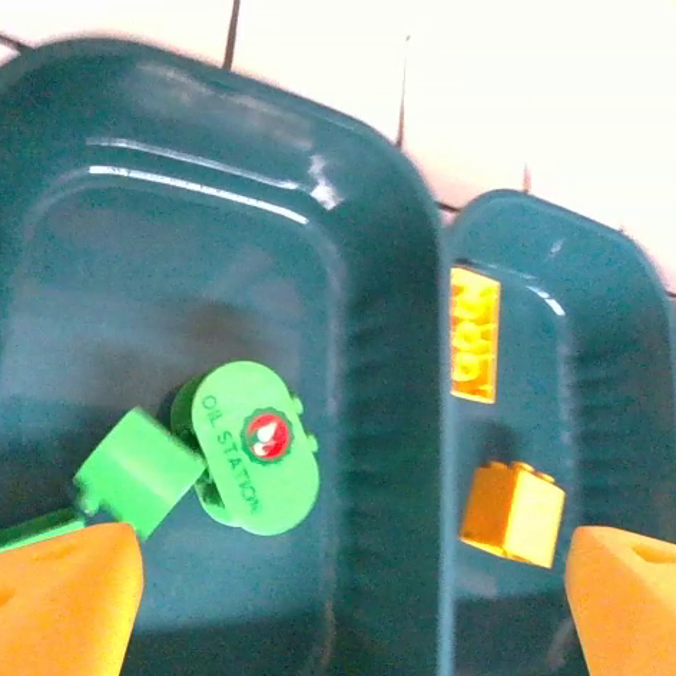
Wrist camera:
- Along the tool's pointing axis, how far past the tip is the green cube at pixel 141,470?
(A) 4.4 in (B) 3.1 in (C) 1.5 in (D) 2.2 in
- (B)
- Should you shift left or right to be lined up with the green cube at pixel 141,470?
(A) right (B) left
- (B)
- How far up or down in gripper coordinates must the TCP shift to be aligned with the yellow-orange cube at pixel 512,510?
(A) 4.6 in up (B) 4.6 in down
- (B)
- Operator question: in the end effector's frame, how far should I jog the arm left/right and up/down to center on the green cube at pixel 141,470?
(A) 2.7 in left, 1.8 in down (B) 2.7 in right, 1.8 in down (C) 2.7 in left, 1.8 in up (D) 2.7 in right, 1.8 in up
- (A)
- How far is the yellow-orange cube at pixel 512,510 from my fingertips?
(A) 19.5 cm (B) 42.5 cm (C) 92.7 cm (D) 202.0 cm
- (A)
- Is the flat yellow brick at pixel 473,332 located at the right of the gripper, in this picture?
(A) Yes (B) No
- (A)
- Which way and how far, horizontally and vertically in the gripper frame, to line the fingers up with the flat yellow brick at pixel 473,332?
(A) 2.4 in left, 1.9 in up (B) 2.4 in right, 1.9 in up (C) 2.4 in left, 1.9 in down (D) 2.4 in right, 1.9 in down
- (D)
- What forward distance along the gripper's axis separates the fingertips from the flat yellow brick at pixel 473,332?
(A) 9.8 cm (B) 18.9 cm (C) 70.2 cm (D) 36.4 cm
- (B)
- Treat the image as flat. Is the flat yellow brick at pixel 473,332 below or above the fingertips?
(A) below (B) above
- (B)
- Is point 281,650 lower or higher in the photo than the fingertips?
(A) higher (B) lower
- (B)
